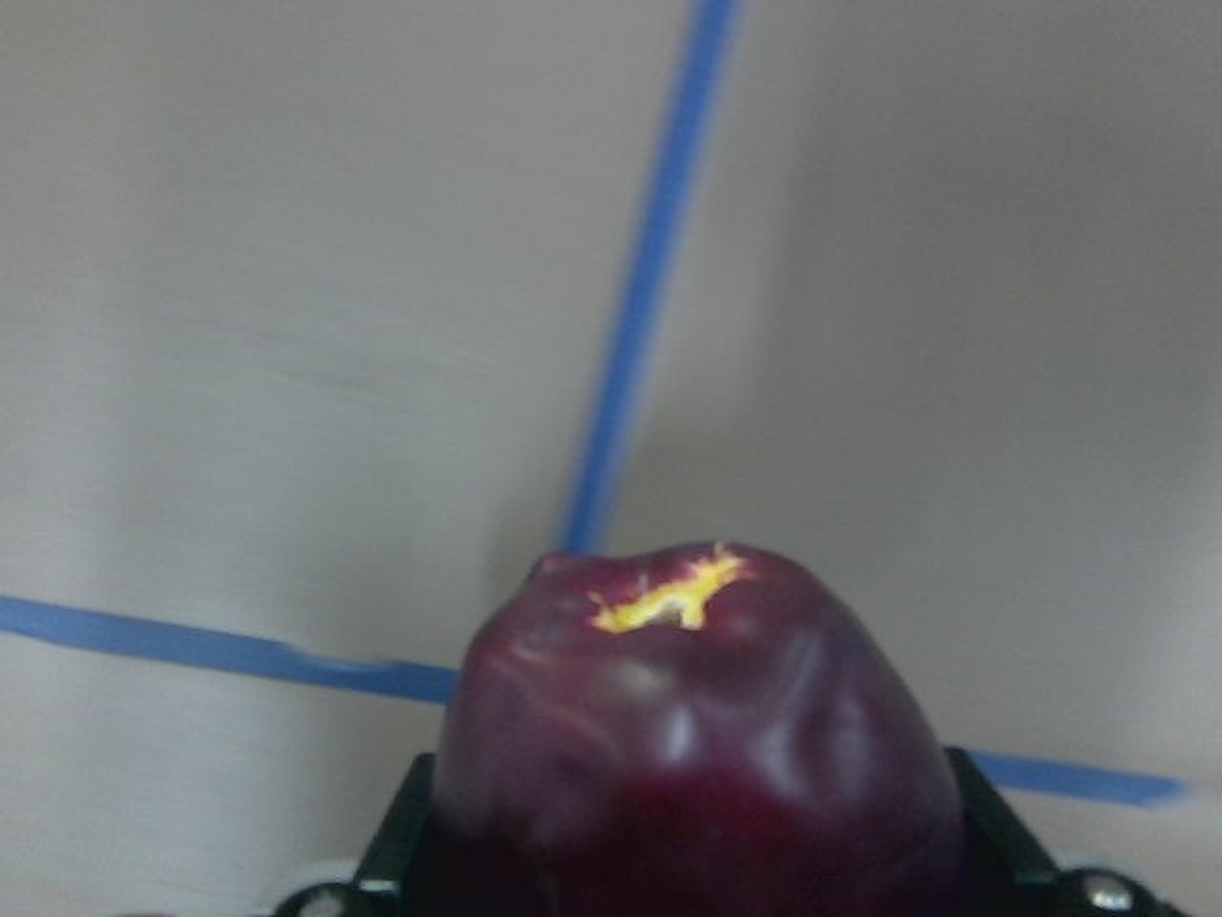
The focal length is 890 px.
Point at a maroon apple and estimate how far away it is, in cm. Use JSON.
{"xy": [680, 734], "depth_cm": 13.3}
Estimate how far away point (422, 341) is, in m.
0.208
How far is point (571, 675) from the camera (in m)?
0.140
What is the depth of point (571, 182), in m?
0.206
